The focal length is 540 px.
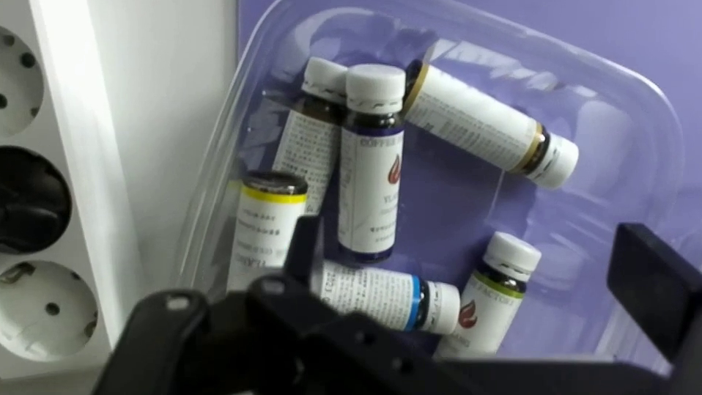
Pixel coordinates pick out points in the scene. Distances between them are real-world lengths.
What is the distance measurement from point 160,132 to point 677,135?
23.0cm

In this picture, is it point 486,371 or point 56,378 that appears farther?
point 56,378

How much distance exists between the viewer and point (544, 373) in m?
0.09

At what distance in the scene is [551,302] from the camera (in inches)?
10.03

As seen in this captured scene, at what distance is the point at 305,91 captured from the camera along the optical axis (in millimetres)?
212

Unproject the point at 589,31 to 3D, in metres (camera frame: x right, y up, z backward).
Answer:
(0.103, 0.072, -0.227)

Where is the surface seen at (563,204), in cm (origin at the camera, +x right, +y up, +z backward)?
(9.8, -0.3, -24.5)

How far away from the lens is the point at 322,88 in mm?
208

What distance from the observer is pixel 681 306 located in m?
0.12

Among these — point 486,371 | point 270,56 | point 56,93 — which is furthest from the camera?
point 270,56

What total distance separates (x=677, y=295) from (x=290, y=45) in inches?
6.47

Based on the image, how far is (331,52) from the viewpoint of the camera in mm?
223

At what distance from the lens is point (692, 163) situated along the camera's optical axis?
0.24 meters

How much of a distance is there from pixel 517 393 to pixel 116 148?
19.9 cm

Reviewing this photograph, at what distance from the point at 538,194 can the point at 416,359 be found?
0.574ft

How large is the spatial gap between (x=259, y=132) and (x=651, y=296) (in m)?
0.16

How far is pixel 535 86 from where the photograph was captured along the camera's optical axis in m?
0.23

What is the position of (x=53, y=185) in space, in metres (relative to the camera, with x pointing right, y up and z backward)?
(-0.106, 0.005, -0.196)

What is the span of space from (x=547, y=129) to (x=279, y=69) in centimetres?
11.7

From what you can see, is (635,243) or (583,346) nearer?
(635,243)

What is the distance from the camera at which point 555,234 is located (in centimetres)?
24.8

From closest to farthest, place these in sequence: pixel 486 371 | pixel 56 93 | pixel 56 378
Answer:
1. pixel 486 371
2. pixel 56 93
3. pixel 56 378

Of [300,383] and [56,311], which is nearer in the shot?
[300,383]
